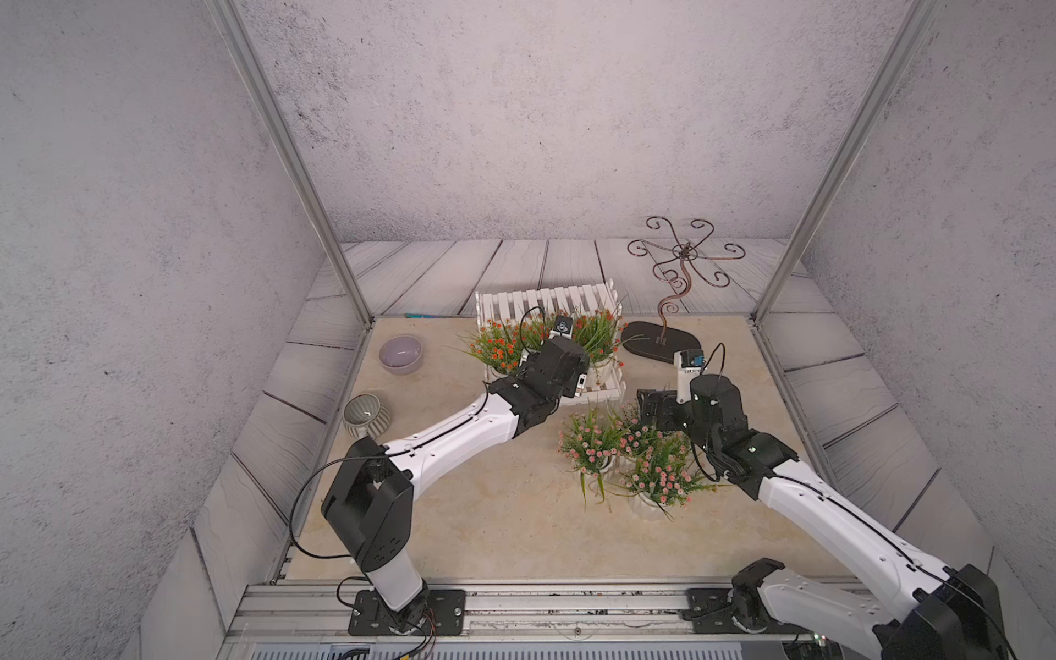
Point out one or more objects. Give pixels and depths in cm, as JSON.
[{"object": "bronze wire scroll stand", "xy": [686, 253], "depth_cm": 92.3}, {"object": "purple ceramic bowl", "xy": [399, 354], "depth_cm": 110.3}]
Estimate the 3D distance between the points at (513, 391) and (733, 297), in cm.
89.1
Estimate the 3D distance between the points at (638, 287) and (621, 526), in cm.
65.3
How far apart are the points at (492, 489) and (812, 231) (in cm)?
98.2
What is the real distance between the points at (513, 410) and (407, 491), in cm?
18.3
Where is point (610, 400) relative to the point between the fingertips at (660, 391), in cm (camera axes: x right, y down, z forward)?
-9.4, 2.2, 2.6
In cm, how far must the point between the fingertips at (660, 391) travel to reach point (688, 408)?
12.6
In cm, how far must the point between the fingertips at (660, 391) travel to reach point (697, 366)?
14.0
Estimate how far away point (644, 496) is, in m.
0.81
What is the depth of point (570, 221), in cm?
104.3
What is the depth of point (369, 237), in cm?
106.9
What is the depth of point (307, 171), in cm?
92.6
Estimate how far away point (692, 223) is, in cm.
97.5
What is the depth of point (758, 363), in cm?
112.6
